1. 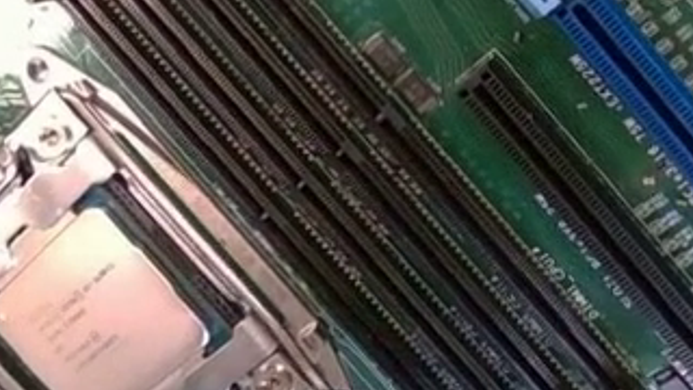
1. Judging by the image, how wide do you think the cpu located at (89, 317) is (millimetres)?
39 mm
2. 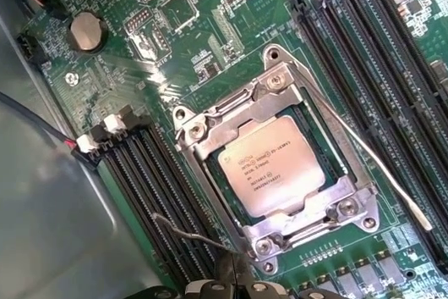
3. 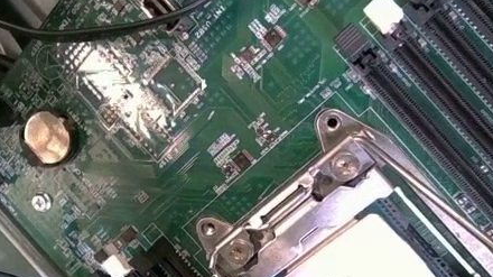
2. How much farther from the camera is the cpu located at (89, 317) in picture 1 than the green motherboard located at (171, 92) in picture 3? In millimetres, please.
31 mm
